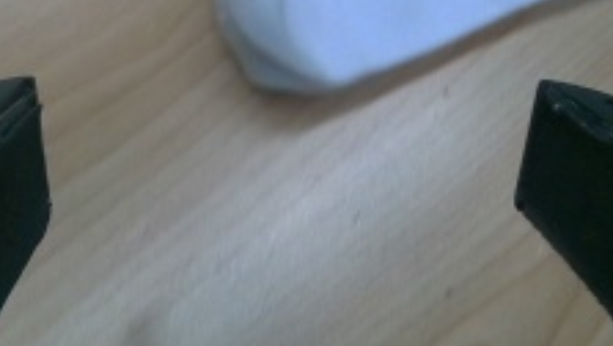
Find the depth of the spot at (287, 111). Give it in inches. Digits only. Answer: 6.8
does the spot at (268, 308) sit closer to the lens than the spot at (243, 75) does Answer: Yes
Tell me the distance between the camera and the spot at (479, 193). Give it in inches. Digits only. Answer: 6.5
What depth does the camera see the spot at (449, 223) at (inches)? Digits only. Answer: 6.3
